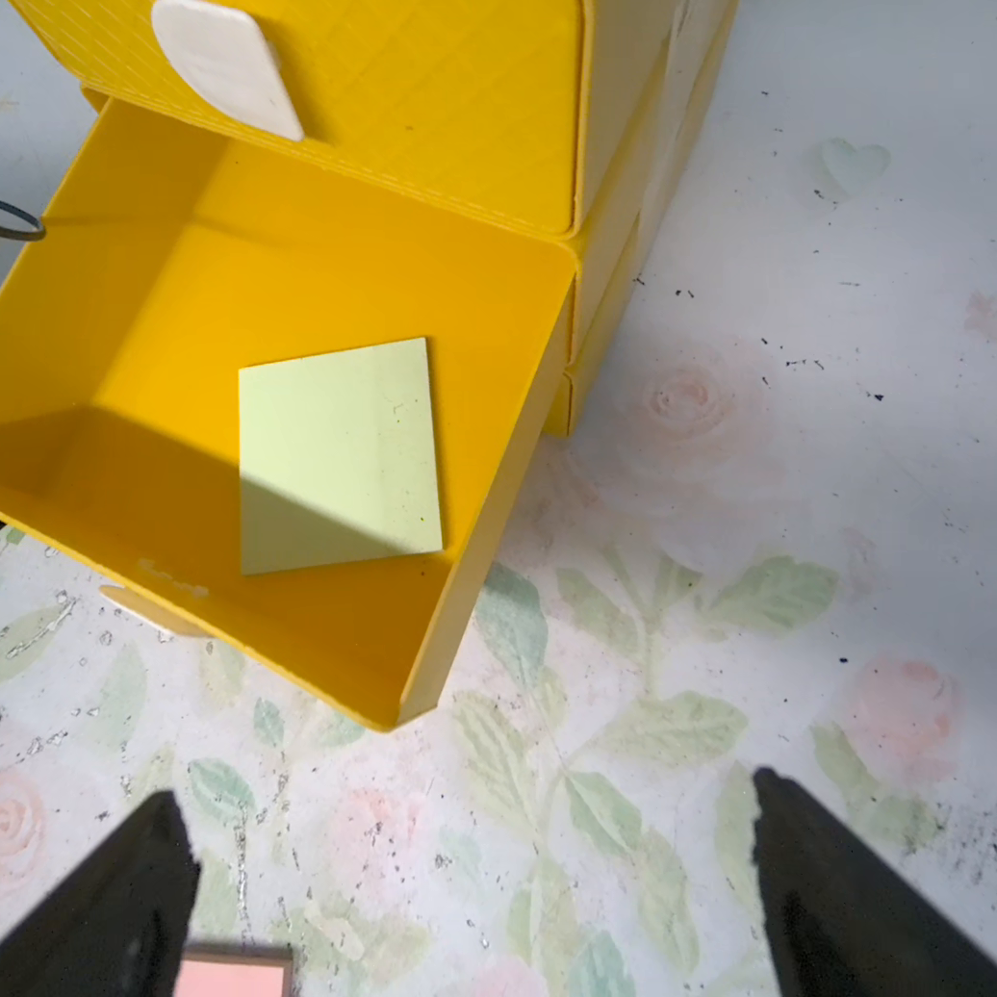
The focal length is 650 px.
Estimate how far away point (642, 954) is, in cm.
25.0
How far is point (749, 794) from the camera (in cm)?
26.3
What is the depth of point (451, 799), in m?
0.277
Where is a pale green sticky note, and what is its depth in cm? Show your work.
Location: (340, 470)
Edges: (326, 354), (343, 562)
Size in pixels = sqrt((343 - 326)^2 + (562 - 354)^2) = 209 px
Physical size: about 7.5 cm
Depth = focal length * physical size / size in pixels = 650 * 7.5 / 209 = 23.3 cm
